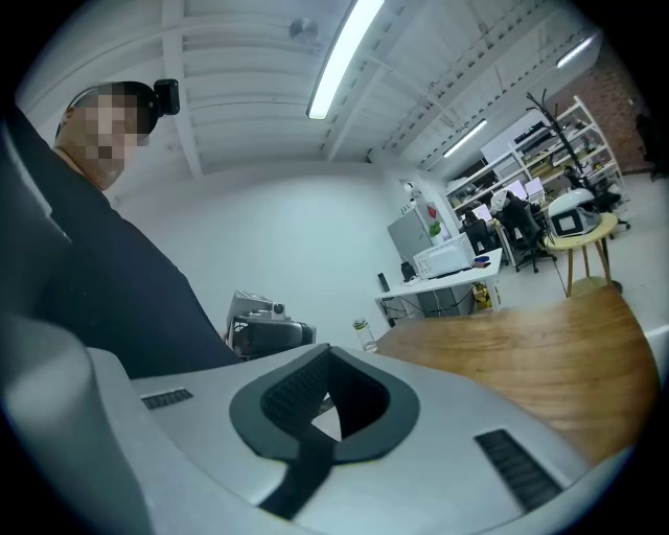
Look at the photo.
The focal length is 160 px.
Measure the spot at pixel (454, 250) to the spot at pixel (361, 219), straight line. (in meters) 1.144 m
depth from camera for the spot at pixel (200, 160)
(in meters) The spot at pixel (200, 160) sits about 1.235 m away.
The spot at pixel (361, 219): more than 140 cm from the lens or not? yep
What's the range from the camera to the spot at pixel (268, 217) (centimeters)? Roughly 146.7 cm.
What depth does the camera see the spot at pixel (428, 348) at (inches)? 19.9 in.
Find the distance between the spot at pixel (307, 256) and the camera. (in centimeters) It's 151.8 cm away.
